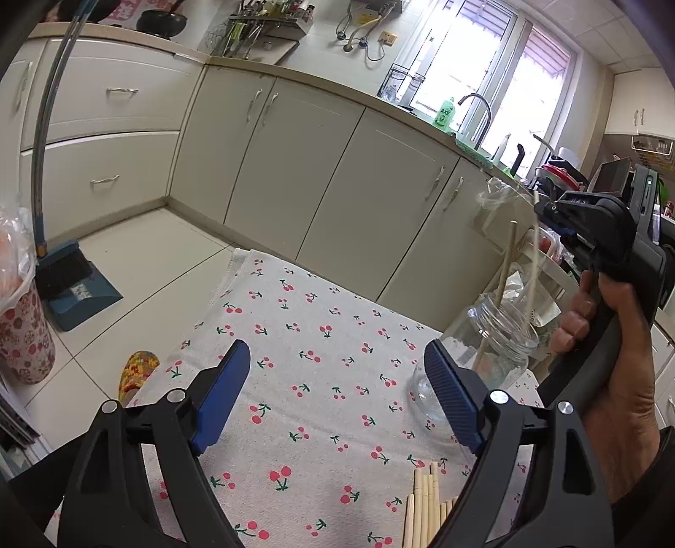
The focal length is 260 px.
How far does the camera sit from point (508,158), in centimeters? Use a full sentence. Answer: The distance from the camera to point (508,158) is 123.6 cm.
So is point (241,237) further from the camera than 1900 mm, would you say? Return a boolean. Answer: false
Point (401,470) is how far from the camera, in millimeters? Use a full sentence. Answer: Point (401,470) is at a depth of 153 mm.
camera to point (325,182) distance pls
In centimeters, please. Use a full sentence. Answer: From where the picture was taken, point (325,182) is about 91.7 cm away.
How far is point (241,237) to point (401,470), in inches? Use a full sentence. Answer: distance from point (241,237) to point (401,470) is roughly 43.1 in
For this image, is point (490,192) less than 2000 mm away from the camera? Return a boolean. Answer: true
